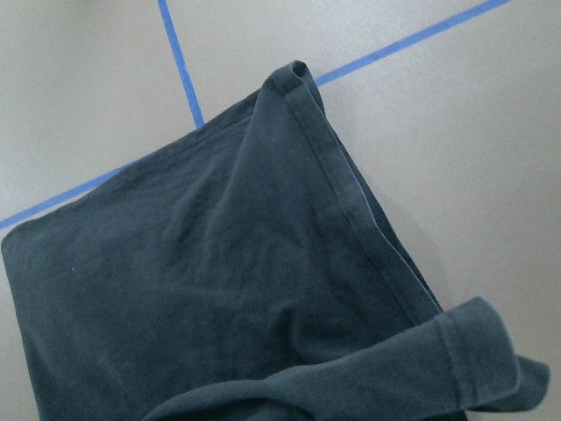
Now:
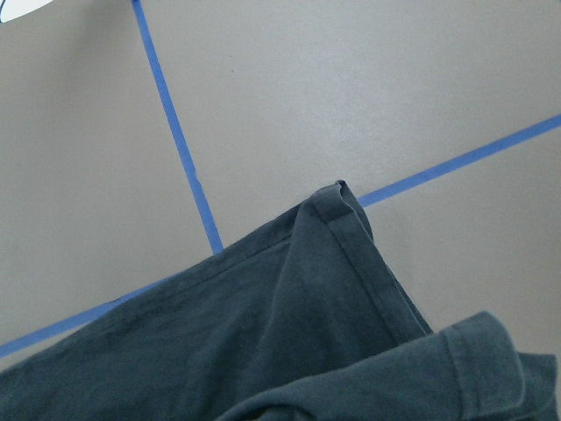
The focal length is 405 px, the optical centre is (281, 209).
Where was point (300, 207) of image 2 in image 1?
[263, 84]
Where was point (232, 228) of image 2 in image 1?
[213, 108]
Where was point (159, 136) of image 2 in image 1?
[156, 37]
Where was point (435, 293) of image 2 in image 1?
[371, 150]
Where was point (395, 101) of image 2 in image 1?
out of view
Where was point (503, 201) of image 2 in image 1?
[440, 72]
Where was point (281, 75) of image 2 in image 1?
out of view
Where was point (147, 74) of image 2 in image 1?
out of view
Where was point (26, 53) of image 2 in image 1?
out of view
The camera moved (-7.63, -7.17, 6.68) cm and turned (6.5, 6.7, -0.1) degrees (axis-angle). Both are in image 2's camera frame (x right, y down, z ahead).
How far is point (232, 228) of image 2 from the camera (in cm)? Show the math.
Same point in image 1: (213, 108)
Lens distortion: small
Corrected for the turn = (213, 108) rotated by (-6.5, -6.7, 0.1) degrees = (165, 154)
Parallax in y = 154 - 228 = -74 px
Pixels from centre = 154 - 209 = -55 px
Depth = (focal length × move down - pixels from centre × move ahead) / parallax = (405 × (-7.17) - (-55) × 6.68) / (-74) = (-2903.85 - (-367.4)) / (-74) = -2536.45 / (-74) = 34.3 cm
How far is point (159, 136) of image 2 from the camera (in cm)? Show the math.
Same point in image 1: (156, 37)
Lens distortion: small
Corrected for the turn = (156, 37) rotated by (-6.5, -6.7, 0.1) degrees = (109, 83)
Parallax in y = 83 - 136 = -53 px
Pixels from centre = 83 - 209 = -126 px
Depth = (focal length × move down - pixels from centre × move ahead) / parallax = (405 × (-7.17) - (-126) × 6.68) / (-53) = (-2903.85 - (-841.68)) / (-53) = -2062.17 / (-53) = 38.9 cm
